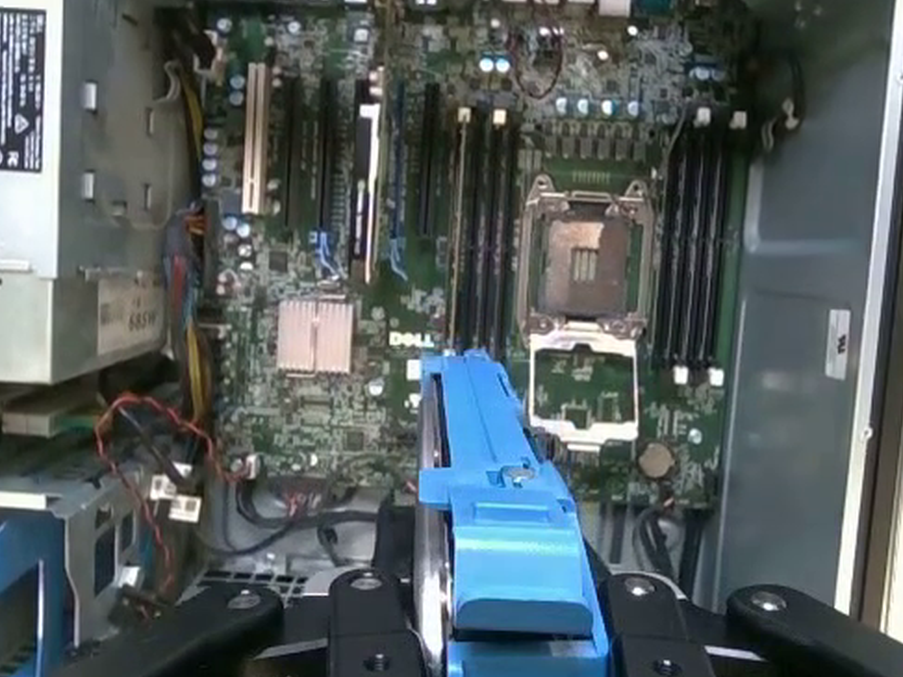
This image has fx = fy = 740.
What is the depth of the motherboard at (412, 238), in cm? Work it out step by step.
Actual size ≈ 31.7 cm
Endpoints: (207, 233), (739, 246)
Size in pixels = √((739 - 207)² + (246 - 233)²) = 532 px
Distance from the camera = focal length × actual size / size in pixels = 740 × 31.7 / 532 = 44.1 cm
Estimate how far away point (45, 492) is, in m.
0.33
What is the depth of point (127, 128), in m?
0.36
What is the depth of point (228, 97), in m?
0.44
